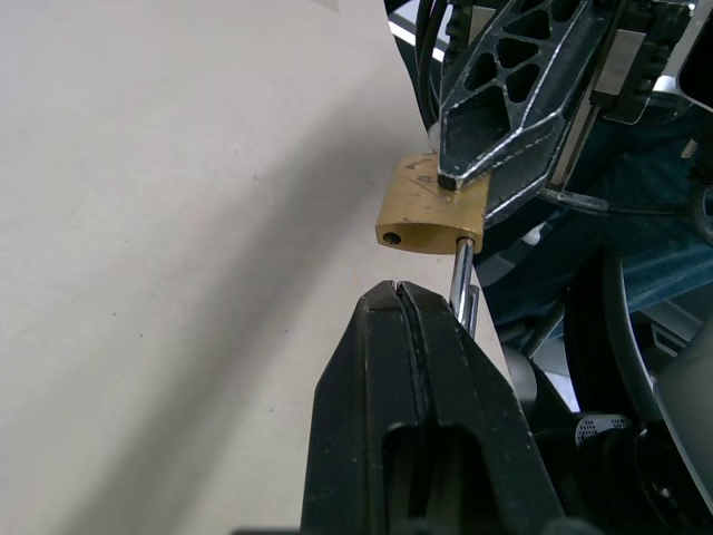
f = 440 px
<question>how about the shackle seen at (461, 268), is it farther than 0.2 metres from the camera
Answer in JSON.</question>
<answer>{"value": false}</answer>
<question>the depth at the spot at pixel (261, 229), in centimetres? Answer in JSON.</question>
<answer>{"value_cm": 24.3}</answer>
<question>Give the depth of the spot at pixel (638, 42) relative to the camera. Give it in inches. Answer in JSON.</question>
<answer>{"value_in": 4.4}</answer>
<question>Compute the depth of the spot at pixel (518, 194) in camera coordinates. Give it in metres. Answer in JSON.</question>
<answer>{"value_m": 0.104}</answer>
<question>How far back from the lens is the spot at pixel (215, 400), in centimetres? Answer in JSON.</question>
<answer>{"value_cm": 17.9}</answer>
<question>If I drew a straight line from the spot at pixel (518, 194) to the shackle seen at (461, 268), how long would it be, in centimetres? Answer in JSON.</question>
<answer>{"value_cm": 2.7}</answer>
